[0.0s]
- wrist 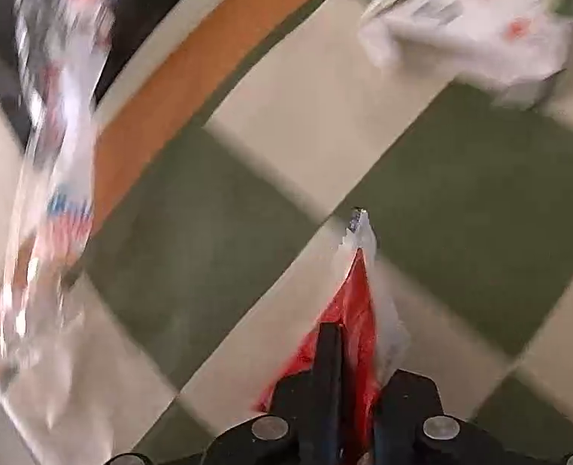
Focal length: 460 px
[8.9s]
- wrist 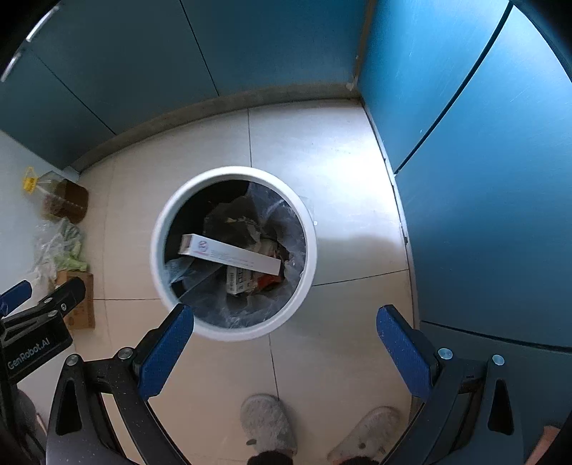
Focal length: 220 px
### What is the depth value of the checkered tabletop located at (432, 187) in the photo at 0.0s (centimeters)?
16.1

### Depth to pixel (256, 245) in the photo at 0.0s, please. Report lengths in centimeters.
17.5

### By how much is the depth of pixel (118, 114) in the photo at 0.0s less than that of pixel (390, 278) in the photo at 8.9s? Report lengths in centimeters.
32.1

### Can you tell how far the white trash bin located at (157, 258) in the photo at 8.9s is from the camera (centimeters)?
30.0

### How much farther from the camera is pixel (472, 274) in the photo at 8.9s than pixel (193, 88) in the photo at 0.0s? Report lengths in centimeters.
4.0

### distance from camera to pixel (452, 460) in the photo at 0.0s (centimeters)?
6.8

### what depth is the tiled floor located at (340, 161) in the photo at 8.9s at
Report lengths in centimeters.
59.1

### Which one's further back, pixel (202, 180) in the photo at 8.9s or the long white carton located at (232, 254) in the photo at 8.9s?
long white carton located at (232, 254) in the photo at 8.9s

